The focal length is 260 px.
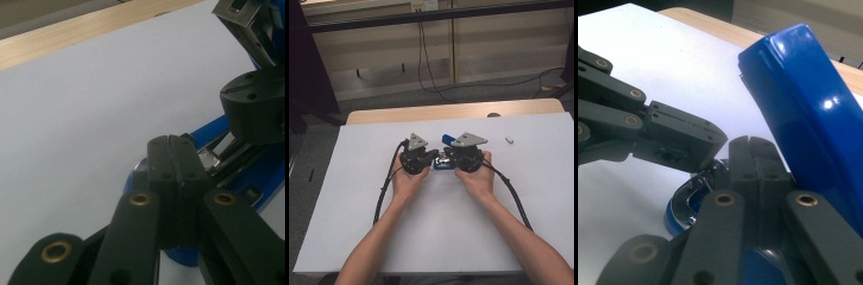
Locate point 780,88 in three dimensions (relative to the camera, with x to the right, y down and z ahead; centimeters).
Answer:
(1.6, -1.5, 7.0)

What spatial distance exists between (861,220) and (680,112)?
86 mm

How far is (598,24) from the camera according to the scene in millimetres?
351

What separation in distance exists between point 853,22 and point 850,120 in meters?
1.307

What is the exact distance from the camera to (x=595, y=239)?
0.454ft

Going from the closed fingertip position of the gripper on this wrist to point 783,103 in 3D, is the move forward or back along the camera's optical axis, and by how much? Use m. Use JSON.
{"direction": "back", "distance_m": 0.042}

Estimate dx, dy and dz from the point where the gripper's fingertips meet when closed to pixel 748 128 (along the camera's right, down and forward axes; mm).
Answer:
(11, -17, 94)

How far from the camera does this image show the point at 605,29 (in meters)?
0.339

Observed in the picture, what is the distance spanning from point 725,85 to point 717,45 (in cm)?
9.0

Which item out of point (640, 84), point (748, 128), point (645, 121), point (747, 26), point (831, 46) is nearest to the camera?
point (645, 121)

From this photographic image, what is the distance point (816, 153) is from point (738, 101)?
0.542 ft

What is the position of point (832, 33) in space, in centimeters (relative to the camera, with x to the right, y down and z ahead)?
(53.3, -51.7, 120.7)

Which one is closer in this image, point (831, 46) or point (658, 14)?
point (658, 14)

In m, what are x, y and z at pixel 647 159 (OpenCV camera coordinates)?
(-0.033, 0.008, 0.118)

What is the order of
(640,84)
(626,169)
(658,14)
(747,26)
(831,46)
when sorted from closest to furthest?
(626,169)
(640,84)
(658,14)
(831,46)
(747,26)

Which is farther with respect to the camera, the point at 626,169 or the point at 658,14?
the point at 658,14

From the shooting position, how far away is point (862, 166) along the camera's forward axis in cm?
7.1

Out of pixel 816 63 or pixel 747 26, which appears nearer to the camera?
pixel 816 63

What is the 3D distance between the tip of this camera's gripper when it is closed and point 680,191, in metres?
0.049

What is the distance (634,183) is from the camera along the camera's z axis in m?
0.165

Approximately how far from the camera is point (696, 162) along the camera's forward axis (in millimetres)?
125

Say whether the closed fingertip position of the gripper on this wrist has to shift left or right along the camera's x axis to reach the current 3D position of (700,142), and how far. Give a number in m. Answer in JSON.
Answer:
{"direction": "left", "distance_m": 0.020}

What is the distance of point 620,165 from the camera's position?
6.88 inches

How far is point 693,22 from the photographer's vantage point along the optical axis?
16.38 inches

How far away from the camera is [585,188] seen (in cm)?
16.1

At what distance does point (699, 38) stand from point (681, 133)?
0.810 feet

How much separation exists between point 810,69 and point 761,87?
0.014 m
